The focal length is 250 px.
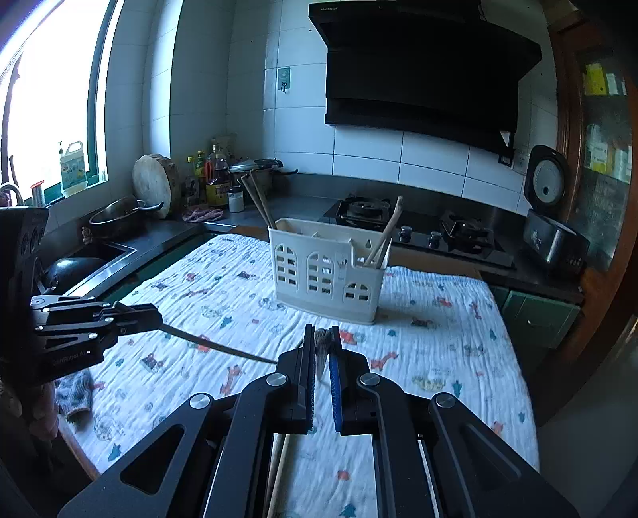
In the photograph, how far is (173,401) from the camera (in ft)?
0.813

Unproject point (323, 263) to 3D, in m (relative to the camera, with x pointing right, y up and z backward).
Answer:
(0.009, 0.013, -0.371)

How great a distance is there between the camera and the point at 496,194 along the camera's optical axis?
36.36 inches

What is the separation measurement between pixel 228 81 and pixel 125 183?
810 millimetres

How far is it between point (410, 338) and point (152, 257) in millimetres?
780

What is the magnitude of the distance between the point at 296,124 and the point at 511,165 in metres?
1.099

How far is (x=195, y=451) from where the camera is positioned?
4.7 cm

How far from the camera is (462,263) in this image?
64.3cm

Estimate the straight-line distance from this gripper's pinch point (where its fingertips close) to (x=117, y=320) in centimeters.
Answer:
15.2

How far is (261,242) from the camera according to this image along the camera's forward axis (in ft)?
2.232

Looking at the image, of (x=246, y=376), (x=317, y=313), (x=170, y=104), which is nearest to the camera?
(x=246, y=376)

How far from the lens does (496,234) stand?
0.933 metres

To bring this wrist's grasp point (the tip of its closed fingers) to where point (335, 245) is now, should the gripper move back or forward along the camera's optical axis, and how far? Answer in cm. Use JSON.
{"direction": "forward", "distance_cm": 22.0}

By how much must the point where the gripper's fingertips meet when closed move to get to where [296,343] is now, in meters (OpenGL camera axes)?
(-0.033, -0.071, -0.230)

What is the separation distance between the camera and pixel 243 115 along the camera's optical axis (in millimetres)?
1127

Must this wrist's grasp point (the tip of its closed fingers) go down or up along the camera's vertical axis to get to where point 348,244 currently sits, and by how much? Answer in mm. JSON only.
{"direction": "up", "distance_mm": 75}

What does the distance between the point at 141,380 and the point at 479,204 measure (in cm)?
133.3

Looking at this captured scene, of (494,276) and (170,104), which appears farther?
(170,104)

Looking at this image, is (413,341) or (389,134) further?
(389,134)

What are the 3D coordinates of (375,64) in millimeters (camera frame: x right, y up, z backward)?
(248, 889, -751)

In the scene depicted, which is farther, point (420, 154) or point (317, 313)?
point (420, 154)

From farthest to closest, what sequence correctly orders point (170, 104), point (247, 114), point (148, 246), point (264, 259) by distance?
point (247, 114), point (170, 104), point (148, 246), point (264, 259)

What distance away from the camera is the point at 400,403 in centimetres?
6.6

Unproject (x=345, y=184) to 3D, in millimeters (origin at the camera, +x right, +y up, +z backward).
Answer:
(133, 424, -1144)

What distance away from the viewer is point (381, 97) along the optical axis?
828mm

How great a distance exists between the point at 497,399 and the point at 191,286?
600 mm

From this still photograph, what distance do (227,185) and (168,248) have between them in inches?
15.80
